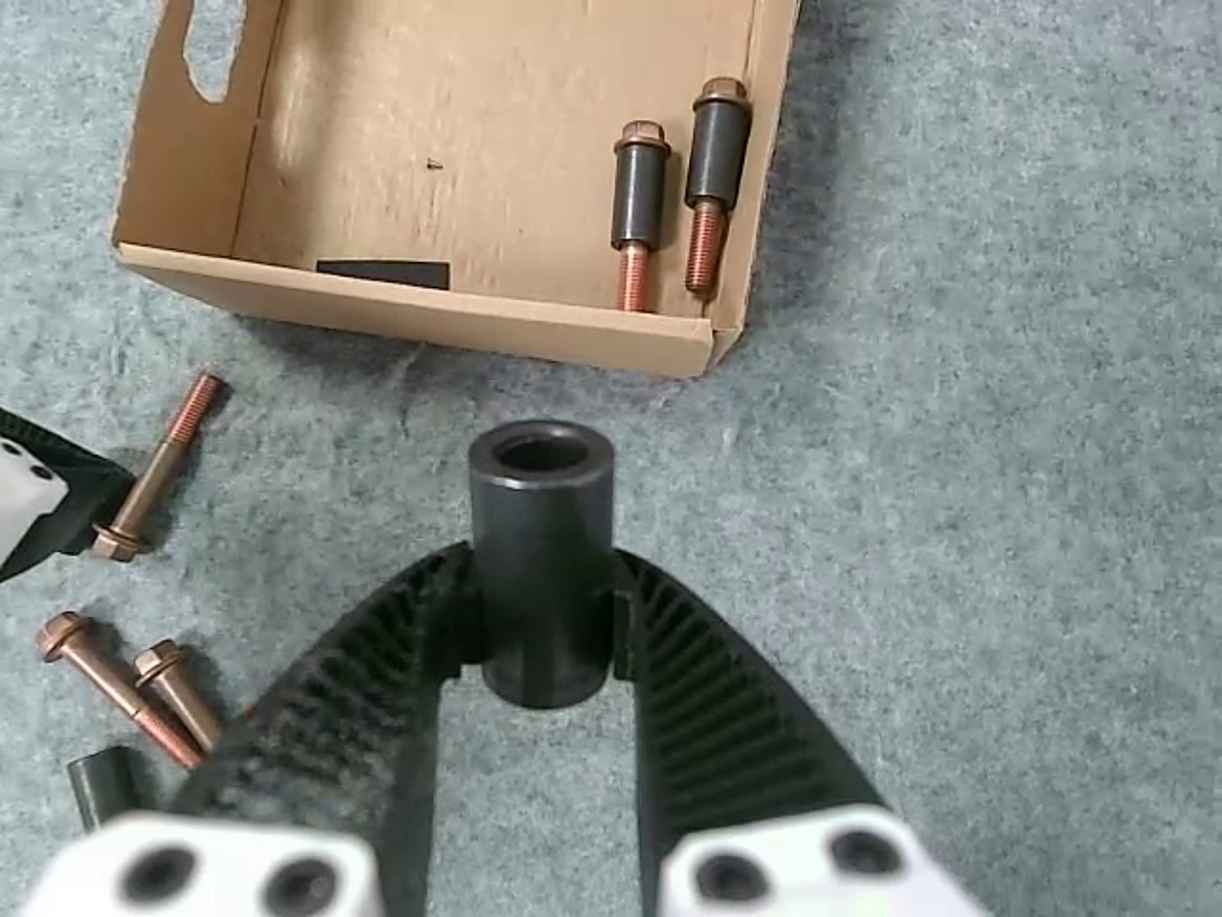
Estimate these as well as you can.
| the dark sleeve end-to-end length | 1.7 inches |
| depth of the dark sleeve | 4.7 inches |
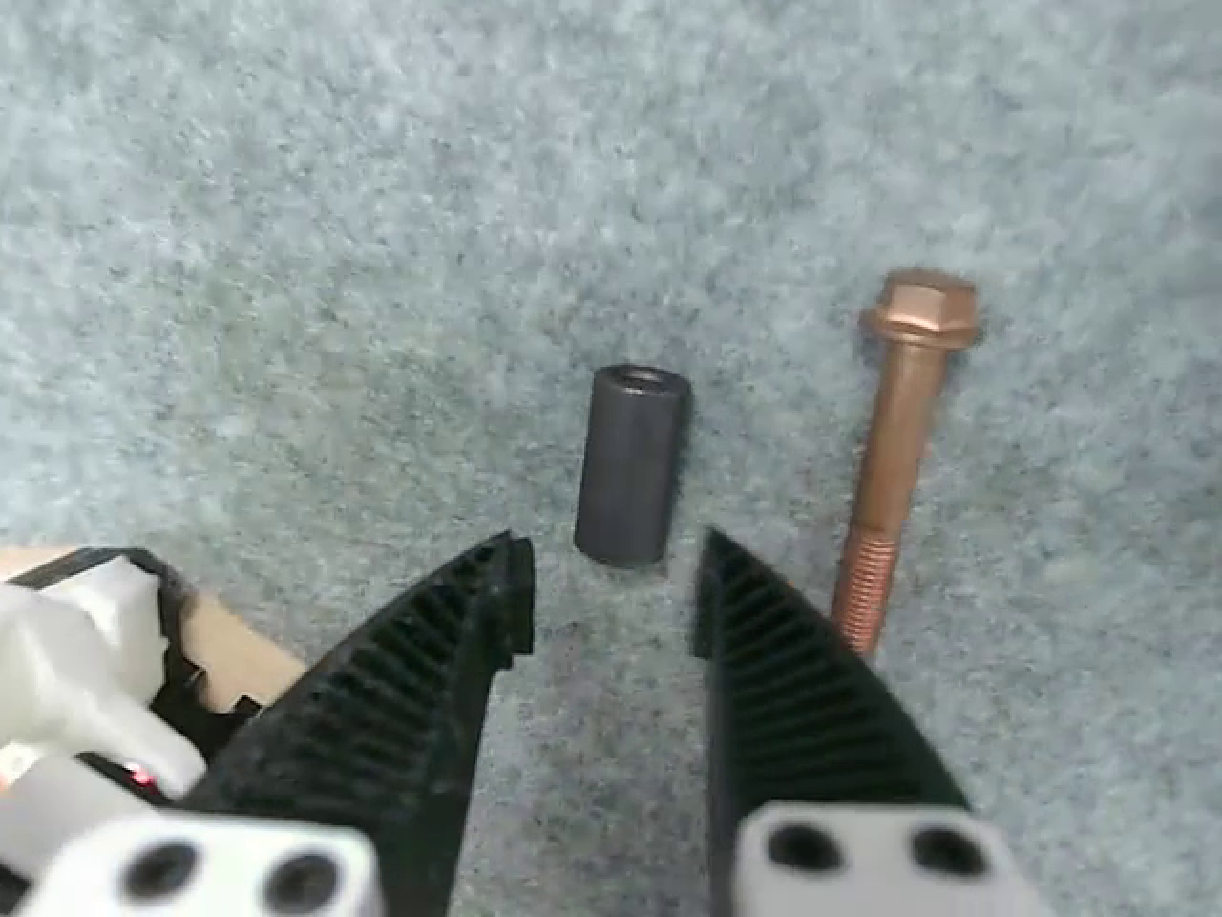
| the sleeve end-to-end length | 1.5 inches |
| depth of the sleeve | 6.1 inches |
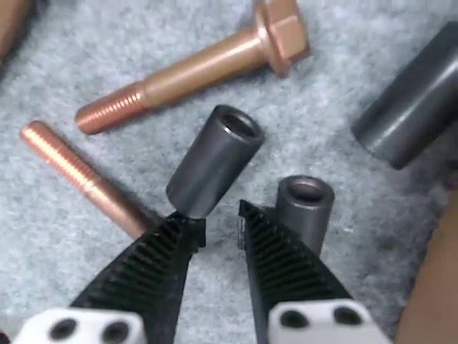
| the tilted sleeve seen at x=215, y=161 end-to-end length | 1.5 inches |
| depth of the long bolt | 3.4 inches |
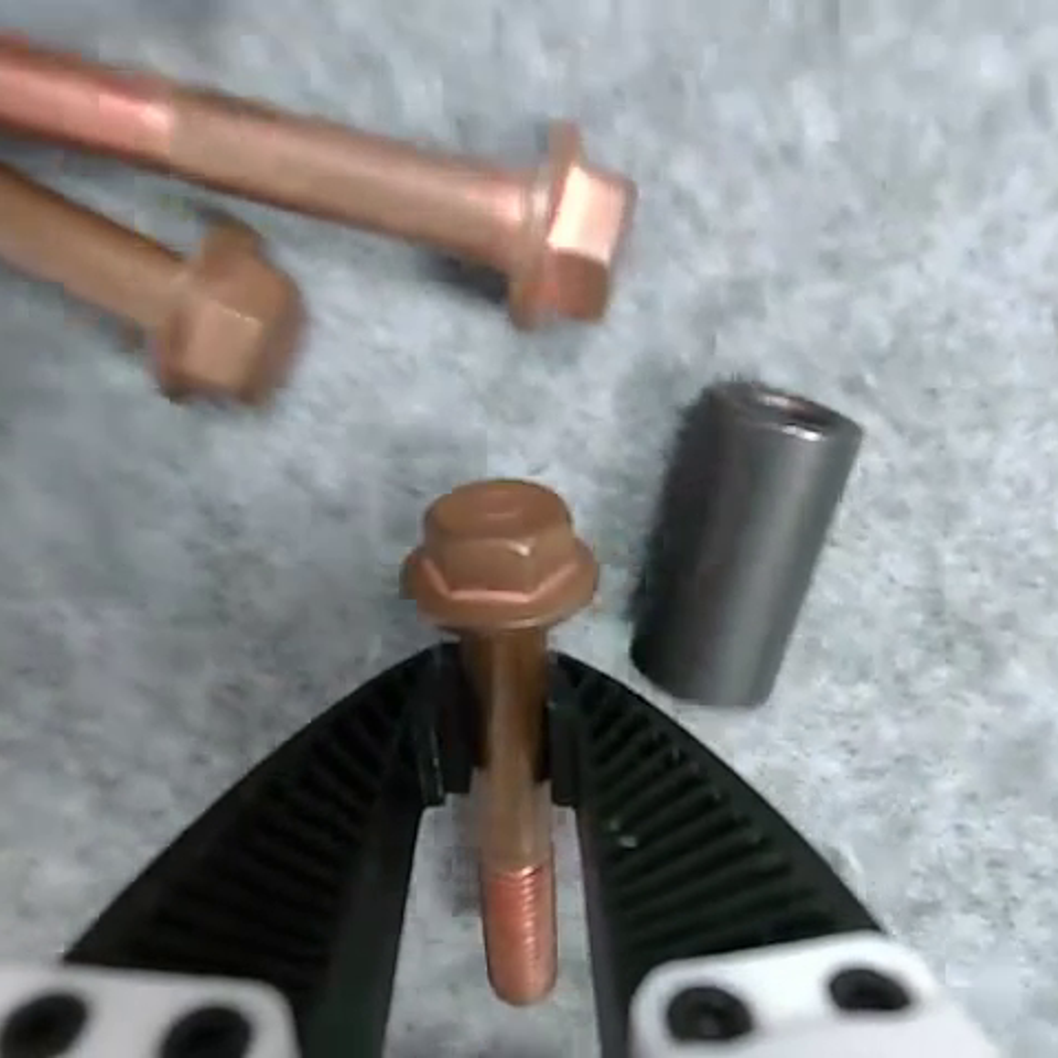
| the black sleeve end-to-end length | 1.5 inches |
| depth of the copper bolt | 4.3 inches |
